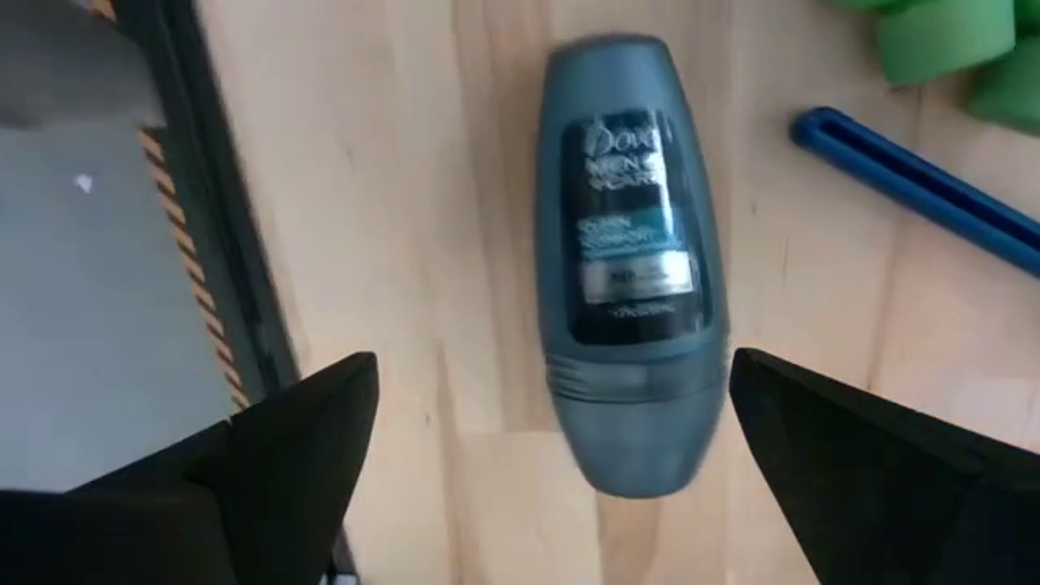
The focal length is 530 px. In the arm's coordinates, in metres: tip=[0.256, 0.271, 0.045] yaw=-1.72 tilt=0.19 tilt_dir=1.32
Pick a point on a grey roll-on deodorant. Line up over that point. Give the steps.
Grey roll-on deodorant: pixel (628, 259)
Going straight down, the gripper lands at: (574, 352)
Error right in the image ~ 0.011 m
Error up in the image ~ 0.023 m
Image right, in the arm's axes = (cos(yaw), sin(yaw)) = (cos(-1.72), sin(-1.72)) = (-0.149, -0.989)
Image up, in the arm's axes = (-sin(yaw), cos(yaw)) = (0.989, -0.149)
Move = error right * image right + error up * image up = 0.011 * (-0.149, -0.989) + 0.023 * (0.989, -0.149) = (0.021, -0.014) m
Goal = tip + move = (0.256, 0.271) + (0.021, -0.014) = (0.277, 0.257) m
Distance to move = sqrt(0.021**2 + (-0.014)**2) = 0.025 m
Lined up before moving (within 0.02 m)? 0.025 >= 0.02, so no
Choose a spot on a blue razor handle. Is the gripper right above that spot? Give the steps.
Blue razor handle: pixel (910, 186)
Going straight down, the gripper lands at: (574, 352)
Error right in the image ~ 0.079 m
Error up in the image ~ 0.036 m
Image right, in the arm's axes = (cos(yaw), sin(yaw)) = (cos(-1.72), sin(-1.72)) = (-0.149, -0.989)
Image up, in the arm's axes = (-sin(yaw), cos(yaw)) = (0.989, -0.149)
Move = error right * image right + error up * image up = 0.079 * (-0.149, -0.989) + 0.036 * (0.989, -0.149) = (0.024, -0.083) m
Goal = tip + move = (0.256, 0.271) + (0.024, -0.083) = (0.280, 0.188) m
Distance to move = sqrt(0.024**2 + (-0.083)**2) = 0.086 m
Lined up (within 0.02 m)? 0.086 >= 0.02, so no
